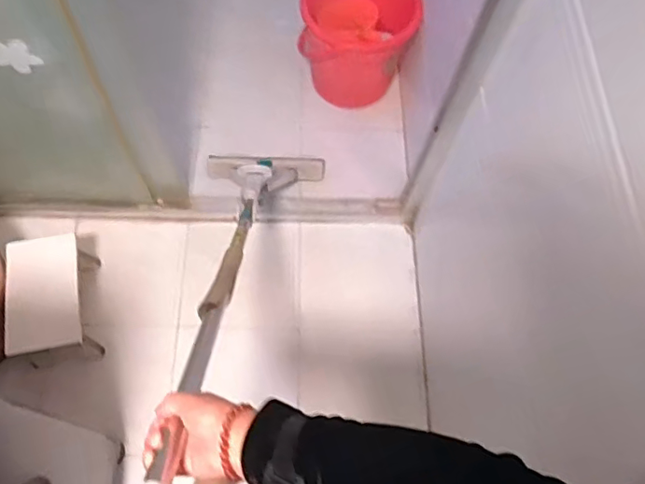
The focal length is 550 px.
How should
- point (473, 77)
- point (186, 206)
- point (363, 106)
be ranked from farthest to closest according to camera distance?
point (363, 106)
point (186, 206)
point (473, 77)

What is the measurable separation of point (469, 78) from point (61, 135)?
98.8 cm

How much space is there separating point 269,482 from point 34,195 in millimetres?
1336

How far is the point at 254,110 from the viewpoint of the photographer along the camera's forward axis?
170.5cm

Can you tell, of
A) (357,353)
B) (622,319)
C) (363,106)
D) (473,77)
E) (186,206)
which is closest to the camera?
(622,319)

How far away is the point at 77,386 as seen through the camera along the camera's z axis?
53.74 inches

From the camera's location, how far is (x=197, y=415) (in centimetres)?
49.5

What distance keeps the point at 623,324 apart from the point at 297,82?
4.339 ft

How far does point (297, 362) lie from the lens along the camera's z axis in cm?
133.6

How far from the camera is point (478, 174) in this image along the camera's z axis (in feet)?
3.632

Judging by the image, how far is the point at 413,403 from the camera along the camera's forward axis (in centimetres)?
124.4

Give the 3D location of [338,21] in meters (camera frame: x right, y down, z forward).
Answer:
(0.044, -0.629, 1.567)

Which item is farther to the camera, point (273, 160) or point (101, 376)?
point (273, 160)

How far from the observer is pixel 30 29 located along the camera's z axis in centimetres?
98.2

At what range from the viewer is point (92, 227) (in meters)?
1.461

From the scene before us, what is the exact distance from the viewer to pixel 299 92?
175.8 centimetres

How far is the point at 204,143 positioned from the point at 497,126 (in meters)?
0.901

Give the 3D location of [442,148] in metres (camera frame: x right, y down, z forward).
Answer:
(0.256, -0.201, 1.200)

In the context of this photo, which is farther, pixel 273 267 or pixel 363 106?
pixel 363 106

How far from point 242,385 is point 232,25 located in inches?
49.98

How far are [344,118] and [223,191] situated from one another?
0.439 metres

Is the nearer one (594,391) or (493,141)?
(594,391)

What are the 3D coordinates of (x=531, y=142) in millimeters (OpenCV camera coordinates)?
(339, -163, 924)
